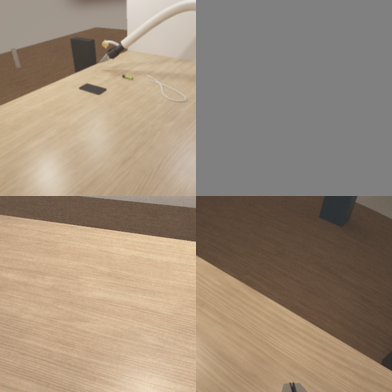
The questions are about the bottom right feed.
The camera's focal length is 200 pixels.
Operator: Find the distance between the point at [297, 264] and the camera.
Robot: It's roughly 1.684 metres from the lens.
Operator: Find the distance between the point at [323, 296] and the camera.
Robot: It's roughly 1.471 metres from the lens.
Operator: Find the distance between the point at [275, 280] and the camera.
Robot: It's roughly 1.480 metres from the lens.
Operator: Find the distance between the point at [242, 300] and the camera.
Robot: It's roughly 0.209 metres from the lens.
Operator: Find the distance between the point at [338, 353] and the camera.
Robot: It's roughly 0.187 metres from the lens.
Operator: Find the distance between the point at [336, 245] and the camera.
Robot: It's roughly 2.099 metres from the lens.
